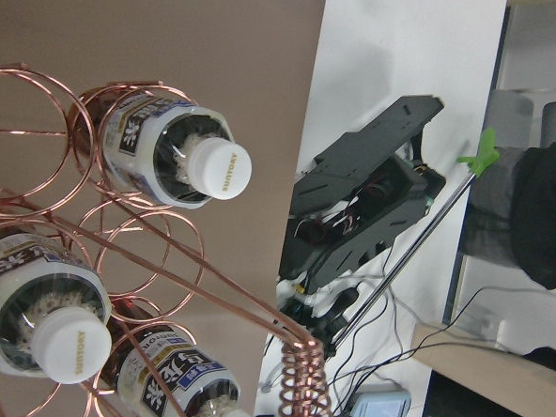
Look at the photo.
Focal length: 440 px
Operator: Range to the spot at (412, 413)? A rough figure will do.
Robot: 118 cm or so.
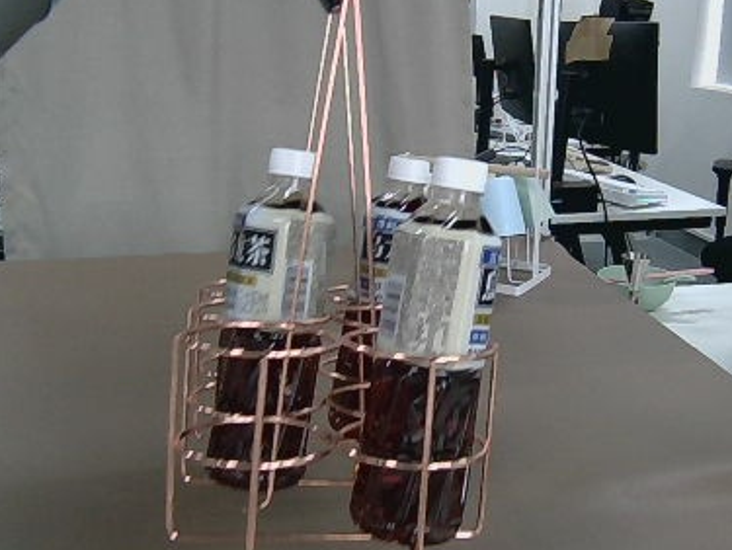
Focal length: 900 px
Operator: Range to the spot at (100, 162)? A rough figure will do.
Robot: 204 cm or so.
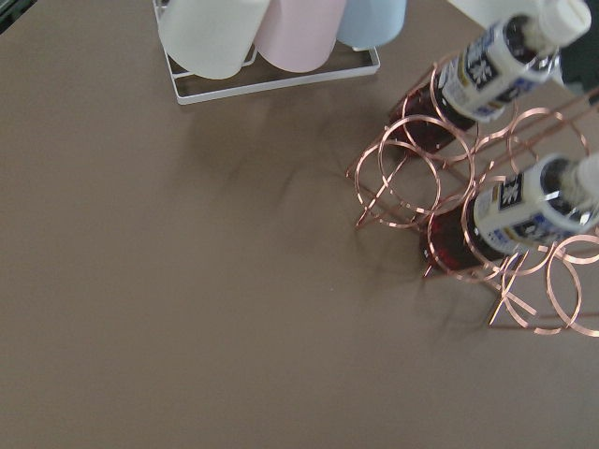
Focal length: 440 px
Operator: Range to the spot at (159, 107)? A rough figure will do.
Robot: 45 cm or so.
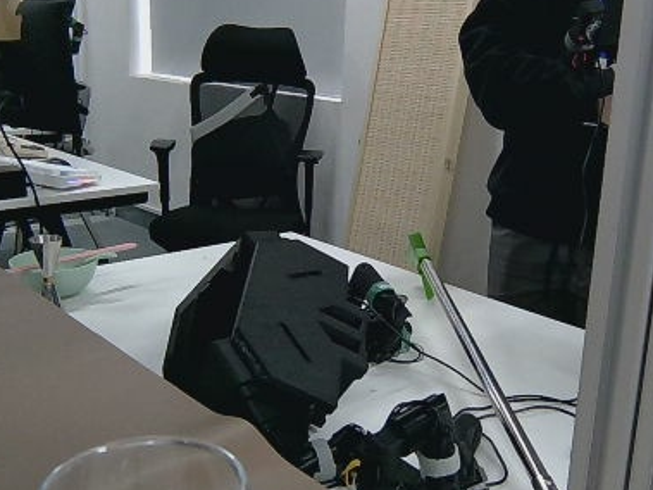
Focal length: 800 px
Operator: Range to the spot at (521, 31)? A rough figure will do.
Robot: 128 cm or so.
